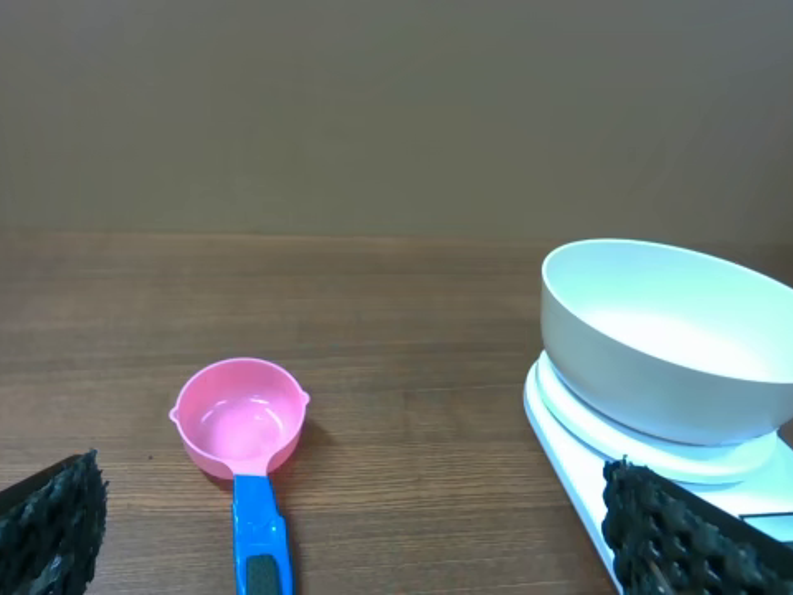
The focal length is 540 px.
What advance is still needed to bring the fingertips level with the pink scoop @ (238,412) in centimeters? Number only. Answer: 20.5
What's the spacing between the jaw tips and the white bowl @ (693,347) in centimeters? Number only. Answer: 36.0
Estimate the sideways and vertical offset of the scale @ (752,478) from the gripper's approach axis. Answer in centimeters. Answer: right: 22.1 / down: 15.3
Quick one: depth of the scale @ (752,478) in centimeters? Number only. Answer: 30.3
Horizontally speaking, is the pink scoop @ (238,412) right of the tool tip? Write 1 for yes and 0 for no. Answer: 0
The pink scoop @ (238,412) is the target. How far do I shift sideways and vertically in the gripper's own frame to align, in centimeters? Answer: left: 8.1 / down: 14.3
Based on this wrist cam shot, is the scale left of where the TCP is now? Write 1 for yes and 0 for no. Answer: 0
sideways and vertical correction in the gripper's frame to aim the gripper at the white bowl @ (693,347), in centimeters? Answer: right: 22.9 / down: 12.2
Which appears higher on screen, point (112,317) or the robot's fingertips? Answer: point (112,317)
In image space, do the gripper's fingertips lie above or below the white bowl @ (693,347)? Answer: below
